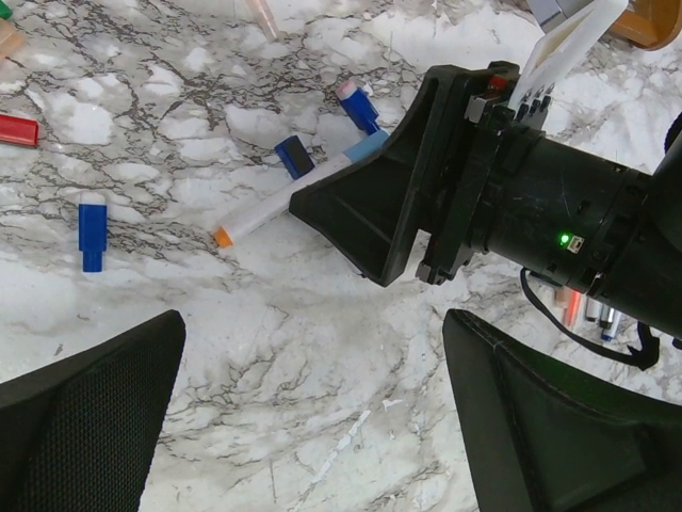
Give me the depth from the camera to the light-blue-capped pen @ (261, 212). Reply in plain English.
Somewhere near 0.273 m.
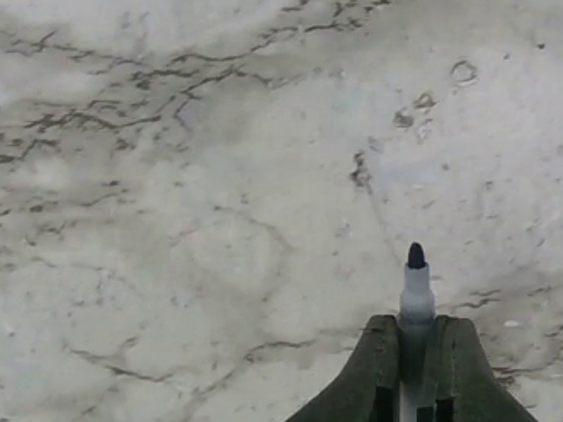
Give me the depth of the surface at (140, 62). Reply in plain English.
Somewhere near 0.193 m.
